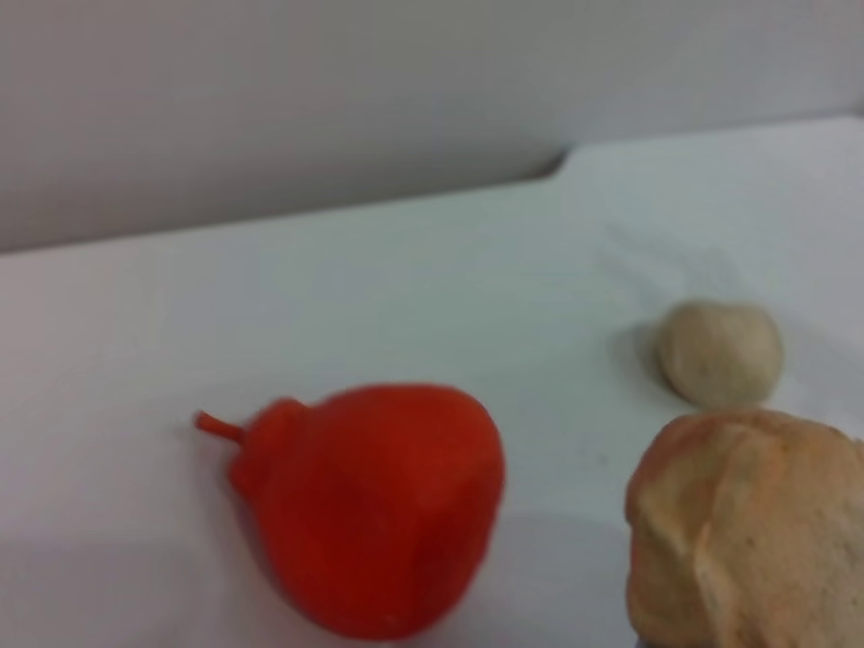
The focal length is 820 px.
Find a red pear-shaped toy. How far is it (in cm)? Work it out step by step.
Pixel: (371, 506)
Edge pixels: (258, 532), (500, 494)
Apparent span = sqrt((500 - 258)^2 + (532 - 494)^2) = 245 px
Real span ≈ 7.6 cm
Depth = focal length * real span / apparent span = 820 * 7.6 / 245 = 25.4 cm
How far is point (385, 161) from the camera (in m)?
0.415
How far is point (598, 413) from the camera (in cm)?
36.5
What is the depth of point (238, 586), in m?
0.256
